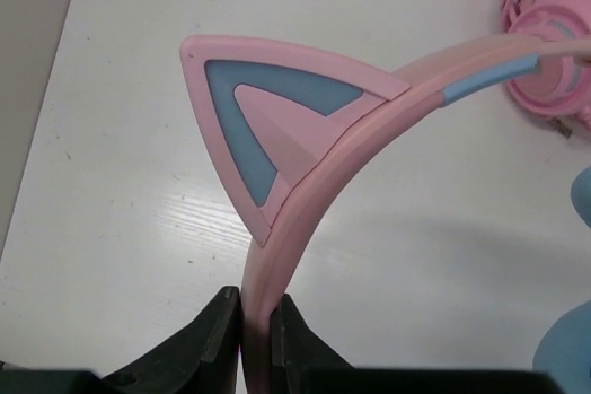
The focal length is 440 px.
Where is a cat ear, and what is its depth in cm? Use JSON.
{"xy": [274, 103], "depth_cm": 10.8}
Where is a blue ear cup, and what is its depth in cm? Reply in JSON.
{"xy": [587, 349], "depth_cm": 18.3}
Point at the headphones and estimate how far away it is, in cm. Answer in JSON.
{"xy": [291, 117], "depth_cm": 10.9}
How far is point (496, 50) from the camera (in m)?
0.102
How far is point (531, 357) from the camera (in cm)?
43.0
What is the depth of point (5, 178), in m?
0.478
